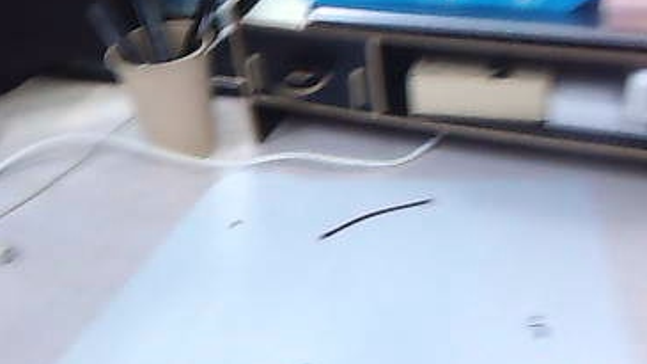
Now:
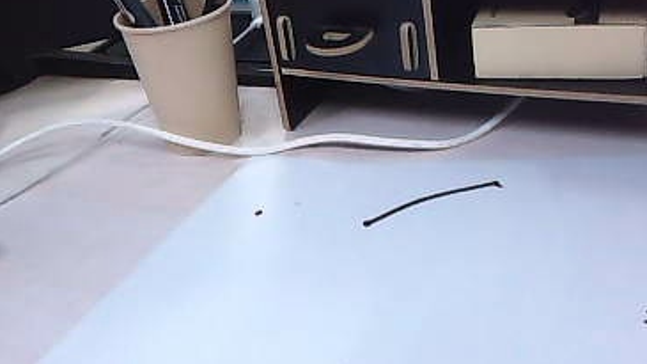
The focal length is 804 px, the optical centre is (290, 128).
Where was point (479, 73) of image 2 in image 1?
[415, 110]
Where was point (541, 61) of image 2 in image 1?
[464, 104]
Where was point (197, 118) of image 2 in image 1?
[181, 136]
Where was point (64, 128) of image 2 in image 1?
[60, 135]
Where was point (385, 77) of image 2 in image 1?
[338, 107]
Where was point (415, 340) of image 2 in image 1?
[359, 337]
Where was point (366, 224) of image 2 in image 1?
[323, 237]
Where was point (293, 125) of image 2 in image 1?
[261, 139]
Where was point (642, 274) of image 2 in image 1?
[530, 285]
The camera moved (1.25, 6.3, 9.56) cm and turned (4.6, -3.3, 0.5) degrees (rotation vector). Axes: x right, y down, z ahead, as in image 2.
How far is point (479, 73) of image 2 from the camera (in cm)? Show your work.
Same point in image 1: (415, 110)
Lens distortion: small
With the camera's turn undone = (415, 110) rotated by (-4.6, 3.3, -0.5) degrees = (463, 173)
Parallax in y = 173 - 73 = 100 px
Pixels from centre = 173 - 128 = 45 px
Depth = (focal length * move down - pixels from centre * move ahead) / parallax = (804 * 6.3 - 45 * 9.56) / 100 = (5065.2 - 430.2) / 100 = 4635 / 100 = 46.4 cm
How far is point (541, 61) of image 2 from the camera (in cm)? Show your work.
Same point in image 1: (464, 104)
Lens distortion: small
With the camera's turn undone = (464, 104) rotated by (-4.6, 3.3, -0.5) degrees = (513, 167)
Parallax in y = 167 - 61 = 106 px
Pixels from centre = 167 - 128 = 39 px
Depth = (focal length * move down - pixels from centre * move ahead) / parallax = (804 * 6.3 - 39 * 9.56) / 106 = (5065.2 - 372.84) / 106 = 4692.36 / 106 = 44.3 cm
